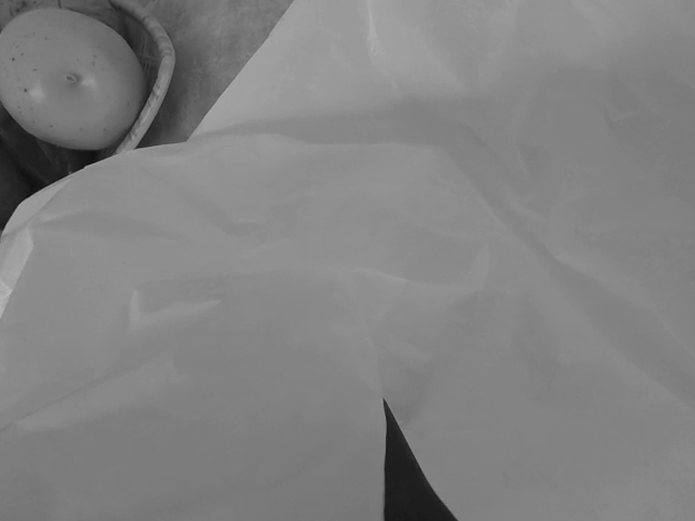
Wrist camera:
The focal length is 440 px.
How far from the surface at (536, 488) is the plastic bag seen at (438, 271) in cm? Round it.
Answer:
10 centimetres
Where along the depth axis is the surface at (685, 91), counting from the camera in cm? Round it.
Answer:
19 centimetres
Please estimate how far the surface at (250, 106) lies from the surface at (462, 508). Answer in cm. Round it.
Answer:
20 centimetres
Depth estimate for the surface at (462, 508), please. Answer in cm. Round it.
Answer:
18 centimetres
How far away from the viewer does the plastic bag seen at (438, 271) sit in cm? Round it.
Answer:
21 centimetres
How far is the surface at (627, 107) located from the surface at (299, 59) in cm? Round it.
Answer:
16 centimetres
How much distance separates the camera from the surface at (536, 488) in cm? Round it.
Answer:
18 centimetres
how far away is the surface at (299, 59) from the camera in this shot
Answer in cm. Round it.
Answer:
20 centimetres
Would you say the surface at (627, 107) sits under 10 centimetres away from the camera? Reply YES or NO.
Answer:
NO
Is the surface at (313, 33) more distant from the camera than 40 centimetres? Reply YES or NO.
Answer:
NO
